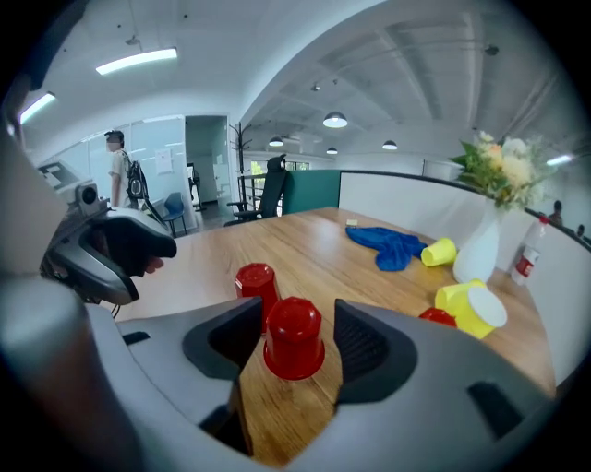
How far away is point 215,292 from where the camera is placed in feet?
0.730

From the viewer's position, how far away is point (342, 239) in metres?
0.427

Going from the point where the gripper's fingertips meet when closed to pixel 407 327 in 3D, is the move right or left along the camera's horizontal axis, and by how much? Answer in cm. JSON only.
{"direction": "right", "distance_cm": 5.8}

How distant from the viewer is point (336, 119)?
225.3cm

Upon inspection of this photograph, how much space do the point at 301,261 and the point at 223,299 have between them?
0.182 m

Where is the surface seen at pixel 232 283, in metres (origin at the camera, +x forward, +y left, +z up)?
(0.247, 0.126, -0.097)

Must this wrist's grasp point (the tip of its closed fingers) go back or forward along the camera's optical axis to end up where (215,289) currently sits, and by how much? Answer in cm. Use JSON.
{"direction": "forward", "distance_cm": 12.4}

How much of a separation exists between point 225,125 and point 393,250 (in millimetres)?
3553

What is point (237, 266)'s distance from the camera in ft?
0.971

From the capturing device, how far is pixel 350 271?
0.285 m

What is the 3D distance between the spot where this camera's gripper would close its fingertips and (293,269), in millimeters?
187

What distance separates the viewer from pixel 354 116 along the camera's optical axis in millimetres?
3607

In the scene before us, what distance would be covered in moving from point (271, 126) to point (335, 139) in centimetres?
274.4

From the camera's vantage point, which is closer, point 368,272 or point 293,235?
point 368,272

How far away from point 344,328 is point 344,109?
16.930ft

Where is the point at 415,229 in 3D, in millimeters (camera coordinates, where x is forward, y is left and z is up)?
(482, -494, 19)

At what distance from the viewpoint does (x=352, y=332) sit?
6.8 centimetres

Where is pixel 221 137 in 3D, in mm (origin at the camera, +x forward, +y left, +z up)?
(2576, 1739, 2195)

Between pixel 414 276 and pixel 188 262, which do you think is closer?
pixel 414 276

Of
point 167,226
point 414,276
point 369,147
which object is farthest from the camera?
point 369,147

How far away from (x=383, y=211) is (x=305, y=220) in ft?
1.231

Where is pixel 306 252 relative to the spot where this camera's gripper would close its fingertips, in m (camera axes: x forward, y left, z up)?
(0.252, -0.030, 0.005)

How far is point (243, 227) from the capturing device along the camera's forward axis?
1.689 ft

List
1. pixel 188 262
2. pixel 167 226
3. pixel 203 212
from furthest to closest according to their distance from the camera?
pixel 203 212
pixel 167 226
pixel 188 262

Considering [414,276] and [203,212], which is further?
[203,212]

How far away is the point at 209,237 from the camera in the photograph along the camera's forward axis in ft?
1.401

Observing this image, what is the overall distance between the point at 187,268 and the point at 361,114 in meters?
5.539
